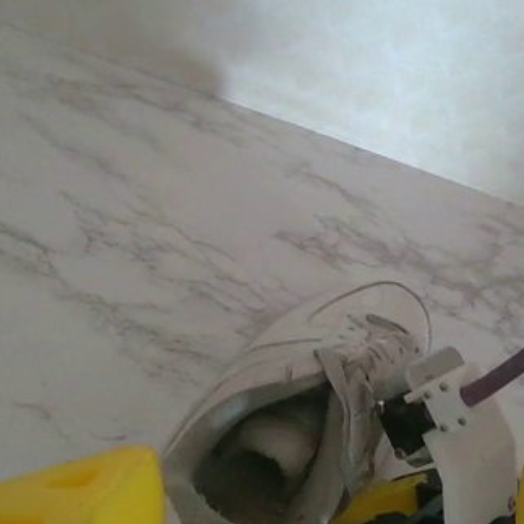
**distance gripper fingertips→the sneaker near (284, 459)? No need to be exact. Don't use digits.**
nineteen centimetres

